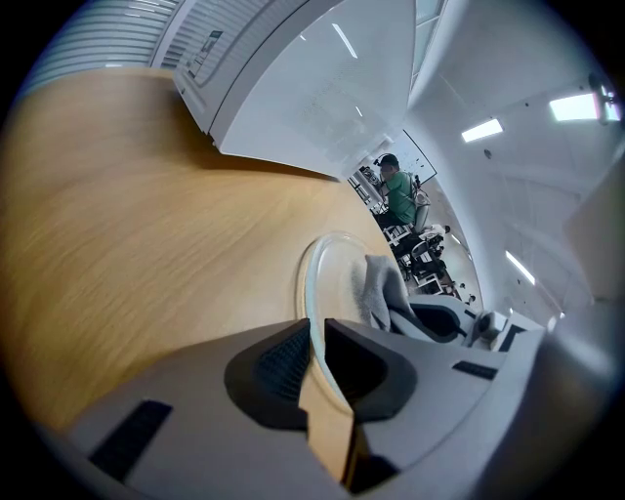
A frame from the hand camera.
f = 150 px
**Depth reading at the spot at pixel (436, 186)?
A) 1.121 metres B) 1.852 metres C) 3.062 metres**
C

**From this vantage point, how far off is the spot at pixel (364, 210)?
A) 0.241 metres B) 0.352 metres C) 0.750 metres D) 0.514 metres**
D

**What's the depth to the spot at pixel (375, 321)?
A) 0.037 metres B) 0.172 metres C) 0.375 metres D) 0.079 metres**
B

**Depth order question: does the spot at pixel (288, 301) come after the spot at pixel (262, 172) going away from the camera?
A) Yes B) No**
B

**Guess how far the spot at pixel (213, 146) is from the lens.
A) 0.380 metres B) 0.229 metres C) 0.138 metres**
C

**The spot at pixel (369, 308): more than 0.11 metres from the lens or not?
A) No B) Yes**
B

